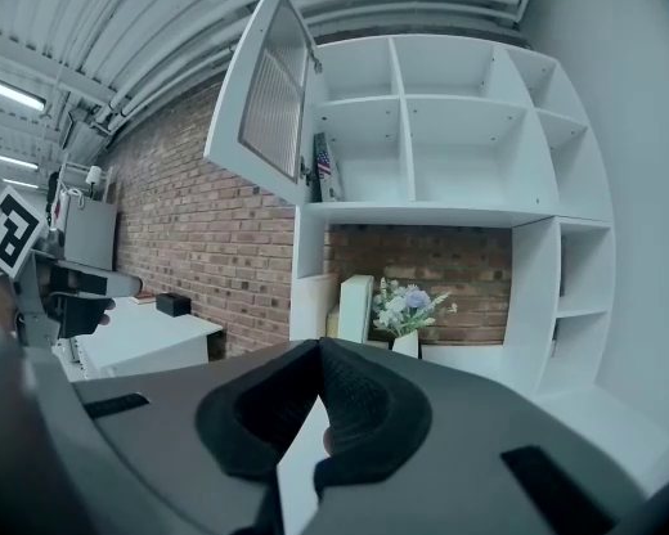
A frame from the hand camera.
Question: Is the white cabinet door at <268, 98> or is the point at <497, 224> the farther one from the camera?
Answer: the point at <497, 224>

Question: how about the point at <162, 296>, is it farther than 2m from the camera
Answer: no

